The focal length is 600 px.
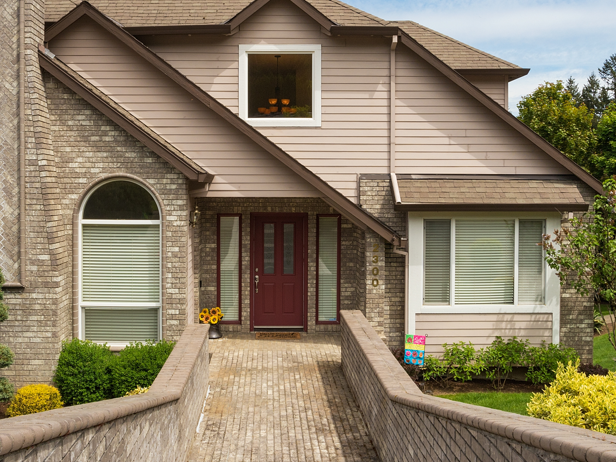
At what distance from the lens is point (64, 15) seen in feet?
34.9

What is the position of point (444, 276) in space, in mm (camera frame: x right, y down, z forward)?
(2429, 810, 10817)

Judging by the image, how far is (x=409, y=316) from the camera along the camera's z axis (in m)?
10.7

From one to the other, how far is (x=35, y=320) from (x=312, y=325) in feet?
18.0

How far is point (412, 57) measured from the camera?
11.4 m

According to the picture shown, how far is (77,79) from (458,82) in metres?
6.62

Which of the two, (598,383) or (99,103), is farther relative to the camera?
(99,103)

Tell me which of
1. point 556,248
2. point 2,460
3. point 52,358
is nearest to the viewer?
point 2,460

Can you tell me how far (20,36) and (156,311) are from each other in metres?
4.71

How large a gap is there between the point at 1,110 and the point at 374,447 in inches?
282

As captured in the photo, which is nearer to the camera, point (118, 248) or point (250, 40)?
point (118, 248)

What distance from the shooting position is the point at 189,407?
6.89 meters

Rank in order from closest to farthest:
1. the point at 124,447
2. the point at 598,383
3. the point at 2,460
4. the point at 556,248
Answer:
the point at 2,460, the point at 124,447, the point at 598,383, the point at 556,248

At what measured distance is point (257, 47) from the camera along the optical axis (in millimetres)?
11462

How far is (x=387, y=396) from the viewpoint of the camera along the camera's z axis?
6.41m

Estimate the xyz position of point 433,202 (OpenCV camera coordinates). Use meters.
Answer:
(2.17, -0.50, 10.54)

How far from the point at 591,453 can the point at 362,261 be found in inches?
344

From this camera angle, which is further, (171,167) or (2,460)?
(171,167)

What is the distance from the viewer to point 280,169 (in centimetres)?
1056

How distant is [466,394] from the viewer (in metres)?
9.89

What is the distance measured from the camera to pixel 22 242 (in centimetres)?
880

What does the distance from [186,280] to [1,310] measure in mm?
2750

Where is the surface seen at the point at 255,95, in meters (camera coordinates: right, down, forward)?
(-1.02, -2.62, 11.61)
